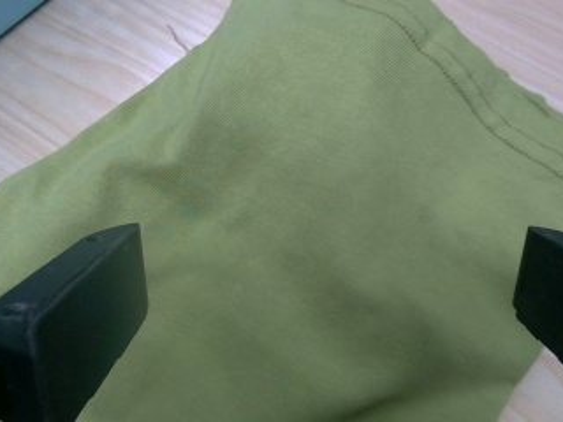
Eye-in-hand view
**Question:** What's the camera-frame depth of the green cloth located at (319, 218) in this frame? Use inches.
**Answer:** 4.9 in.

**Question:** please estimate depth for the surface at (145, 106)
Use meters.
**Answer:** 0.148 m.

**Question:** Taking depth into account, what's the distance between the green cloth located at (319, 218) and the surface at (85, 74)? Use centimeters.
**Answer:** 13.1 cm.

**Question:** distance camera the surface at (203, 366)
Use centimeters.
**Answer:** 11.5 cm.

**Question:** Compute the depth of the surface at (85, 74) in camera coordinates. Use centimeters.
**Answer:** 17.6 cm.

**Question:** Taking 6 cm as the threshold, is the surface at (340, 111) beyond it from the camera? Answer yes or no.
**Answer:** Yes.

